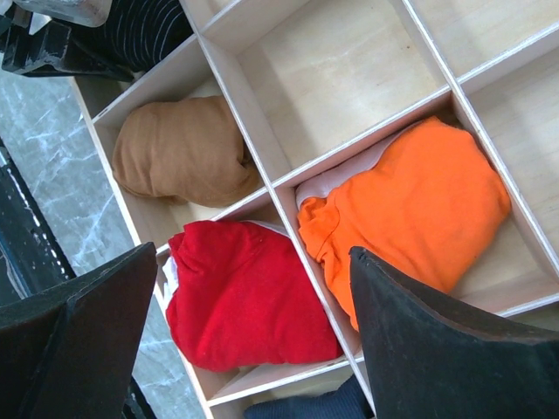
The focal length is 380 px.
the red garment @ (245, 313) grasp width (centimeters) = 8.5
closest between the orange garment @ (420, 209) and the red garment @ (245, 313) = orange garment
